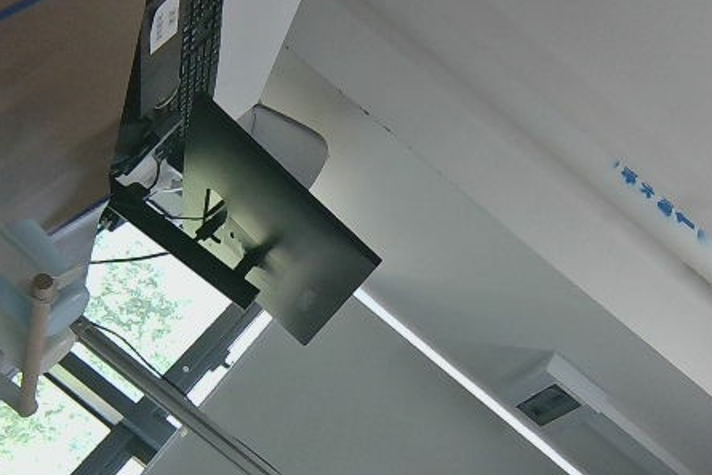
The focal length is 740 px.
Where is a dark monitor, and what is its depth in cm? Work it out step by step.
Position in the image: (248, 211)
Endpoints: (184, 151), (342, 303)
Size in pixels = sqrt((342 - 184)^2 + (303 - 151)^2) = 219 px
Physical size: about 31.8 cm
Distance from the camera = focal length * physical size / size in pixels = 740 * 31.8 / 219 = 107.5 cm
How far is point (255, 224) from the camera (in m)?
1.085
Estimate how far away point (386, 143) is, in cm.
235.2
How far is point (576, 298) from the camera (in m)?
2.352
